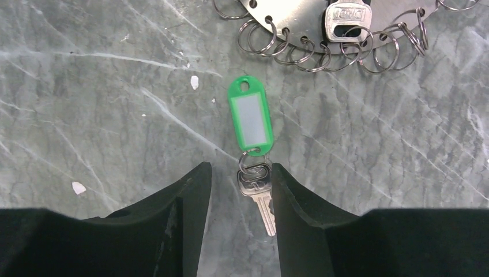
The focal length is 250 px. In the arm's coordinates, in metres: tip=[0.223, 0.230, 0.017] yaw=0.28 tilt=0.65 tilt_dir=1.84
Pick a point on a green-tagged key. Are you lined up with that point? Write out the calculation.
Green-tagged key: at (248, 104)
Going straight down, the gripper lands at: (240, 162)
Error right in the image ≈ 0.005 m
Error up in the image ≈ 0.037 m
Image right, in the arm's axes = (cos(yaw), sin(yaw)) = (cos(0.28), sin(0.28)) = (0.961, 0.276)
Image up, in the arm's axes = (-sin(yaw), cos(yaw)) = (-0.276, 0.961)
Move = error right * image right + error up * image up = 0.005 * (0.961, 0.276) + 0.037 * (-0.276, 0.961) = (-0.005, 0.037) m
Target = tip + move = (0.223, 0.230) + (-0.005, 0.037) = (0.218, 0.267) m
Length of the move = sqrt((-0.005)^2 + 0.037^2) = 0.037 m
Lined up (within 0.02 m)? 0.037 >= 0.02, so no
